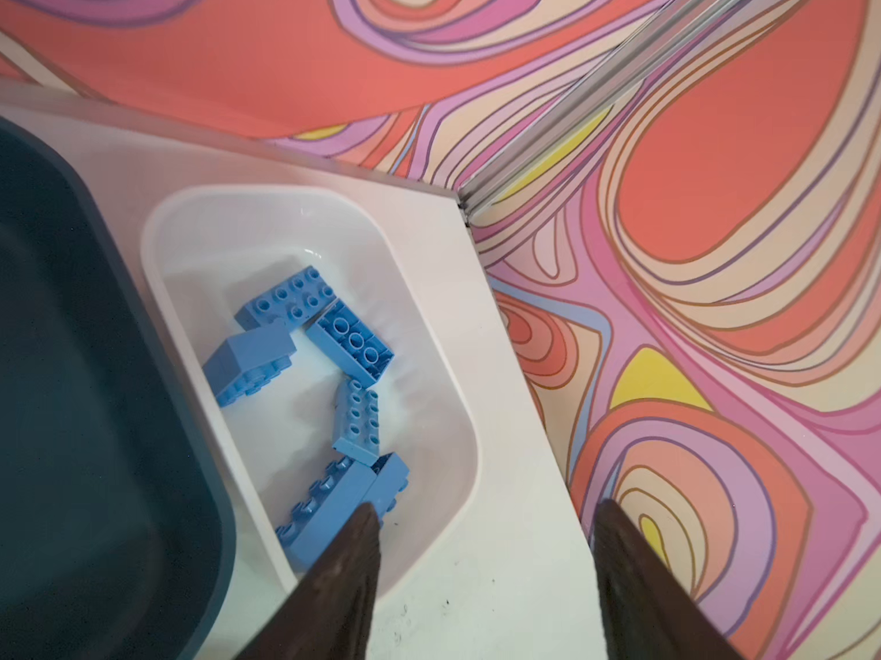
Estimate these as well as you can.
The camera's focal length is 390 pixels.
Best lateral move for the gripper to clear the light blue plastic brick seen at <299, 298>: right.
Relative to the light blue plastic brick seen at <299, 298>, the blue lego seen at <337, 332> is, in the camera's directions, 0.025 m to the right, 0.024 m down and 0.010 m forward.
